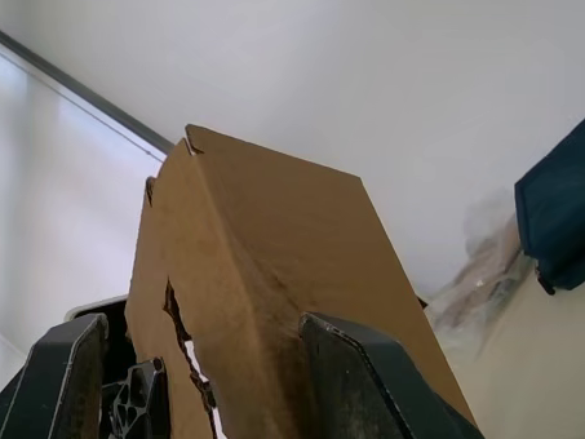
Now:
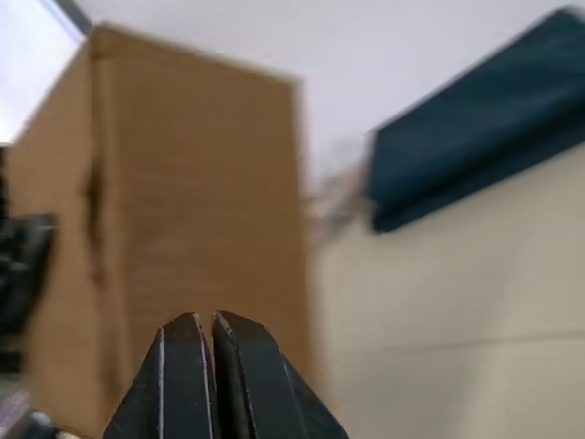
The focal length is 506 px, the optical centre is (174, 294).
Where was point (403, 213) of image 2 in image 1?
[581, 262]
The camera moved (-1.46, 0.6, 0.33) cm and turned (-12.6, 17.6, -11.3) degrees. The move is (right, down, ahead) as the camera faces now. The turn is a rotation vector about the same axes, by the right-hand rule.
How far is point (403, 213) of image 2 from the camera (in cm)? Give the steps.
In image 1: (581, 262)
Lens distortion: too large to triangulate
Depth ≈ 53.7 cm
